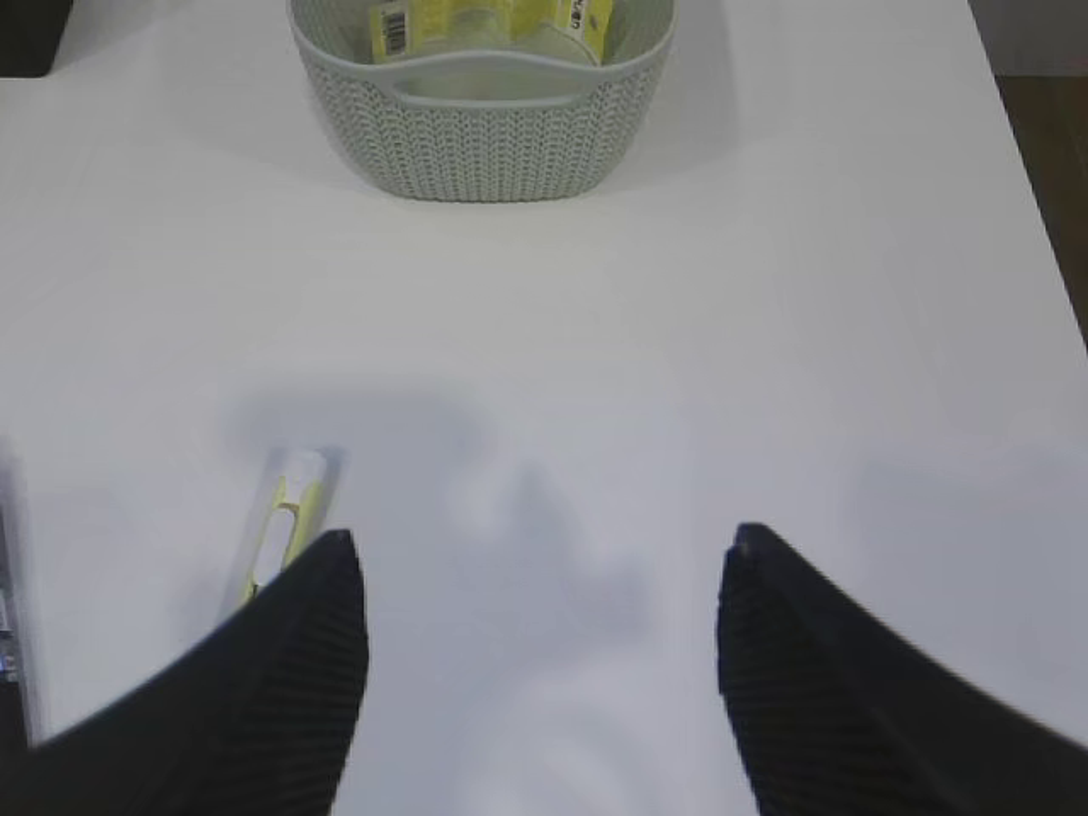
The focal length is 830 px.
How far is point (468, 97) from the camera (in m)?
0.315
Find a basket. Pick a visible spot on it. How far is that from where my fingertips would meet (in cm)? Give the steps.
Where the fingertips would meet: pixel (539, 551), depth ≈ 12.1 cm
Basket: pixel (425, 143), depth ≈ 33.6 cm
Ahead = object depth − fingertip depth = 33.6 − 12.1 = 21.5 cm
Right of the fingertips ≈ -4.8 cm
Down from the fingertips ≈ -11.9 cm
Total distance = √(ahead² + right² + down²) = √(21.5² + (-4.8)² + (-11.9)²) = 25.0 cm
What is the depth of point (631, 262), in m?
0.375
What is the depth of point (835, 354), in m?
0.359
